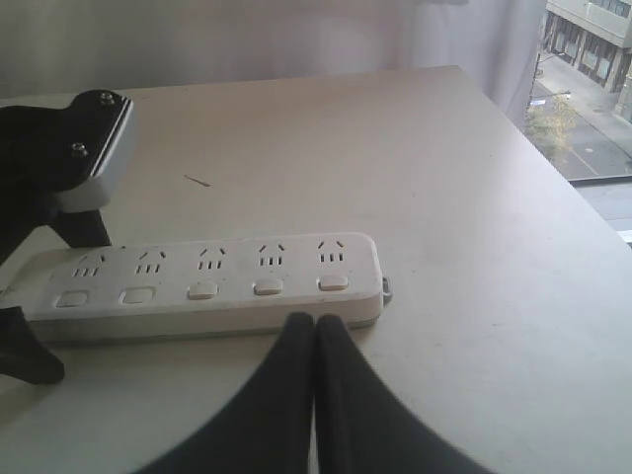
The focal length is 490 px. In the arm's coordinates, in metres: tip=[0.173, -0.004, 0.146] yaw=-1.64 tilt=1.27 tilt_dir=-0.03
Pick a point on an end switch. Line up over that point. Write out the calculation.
End switch: at (334, 282)
Where the gripper would land: below the image
Error right in the image ≈ 0.003 m
Error up in the image ≈ 0.128 m
Image right, in the arm's axes = (cos(yaw), sin(yaw)) = (cos(-1.64), sin(-1.64)) = (-0.069, -0.998)
Image up, in the arm's axes = (-sin(yaw), cos(yaw)) = (0.998, -0.069)
Move = error right × image right + error up × image up = 0.003 × (-0.069, -0.998) + 0.128 × (0.998, -0.069) = (0.128, -0.012) m
Target = tip + move = (0.173, -0.004) + (0.128, -0.012) = (0.301, -0.016) m
Length of the move = √(0.128² + (-0.012)²) = 0.129 m
Already lined up (within 0.02 m)? 0.129 ≥ 0.02, so no
